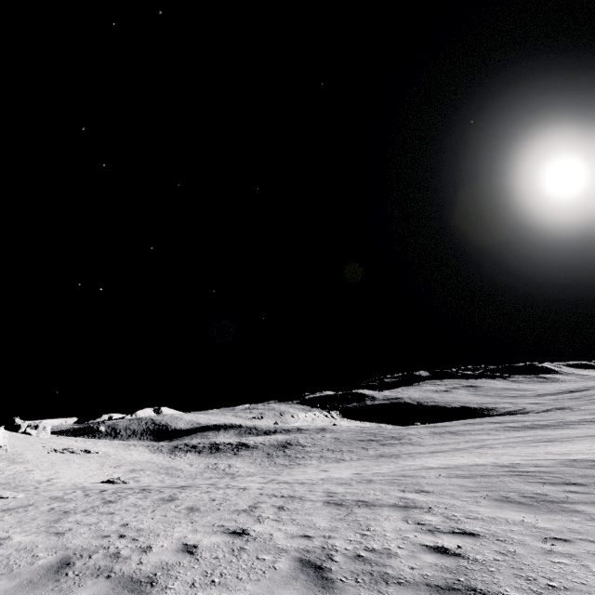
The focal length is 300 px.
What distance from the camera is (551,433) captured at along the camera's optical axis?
38.4 metres

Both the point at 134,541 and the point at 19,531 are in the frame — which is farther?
the point at 19,531

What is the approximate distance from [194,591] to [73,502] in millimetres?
10044

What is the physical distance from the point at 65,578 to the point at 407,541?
5.24 metres

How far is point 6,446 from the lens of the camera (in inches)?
1313

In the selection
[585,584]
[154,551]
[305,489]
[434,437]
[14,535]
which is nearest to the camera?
[585,584]

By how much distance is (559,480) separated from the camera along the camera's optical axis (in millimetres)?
8898

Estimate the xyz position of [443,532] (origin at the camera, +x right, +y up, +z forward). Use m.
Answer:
(2.61, -4.18, 5.30)

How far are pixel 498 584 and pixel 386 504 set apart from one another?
14.6 feet

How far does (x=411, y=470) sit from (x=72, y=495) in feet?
48.6

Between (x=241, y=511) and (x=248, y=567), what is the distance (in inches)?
152

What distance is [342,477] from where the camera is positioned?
14.3 metres

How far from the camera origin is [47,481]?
23.9 metres

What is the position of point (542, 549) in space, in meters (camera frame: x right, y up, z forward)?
(3.62, -3.73, 4.39)

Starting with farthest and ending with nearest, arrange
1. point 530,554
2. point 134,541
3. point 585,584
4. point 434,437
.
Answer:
point 434,437 → point 134,541 → point 530,554 → point 585,584

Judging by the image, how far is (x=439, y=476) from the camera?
11.6m

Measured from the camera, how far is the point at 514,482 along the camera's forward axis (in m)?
9.03

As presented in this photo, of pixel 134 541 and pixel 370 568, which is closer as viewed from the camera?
pixel 370 568

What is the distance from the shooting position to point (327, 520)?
21.4 feet

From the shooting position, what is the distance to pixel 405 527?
5629 mm

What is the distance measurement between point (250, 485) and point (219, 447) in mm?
49084

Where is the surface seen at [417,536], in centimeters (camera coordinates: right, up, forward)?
(207, -411, 511)

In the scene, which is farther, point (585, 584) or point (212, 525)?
point (212, 525)
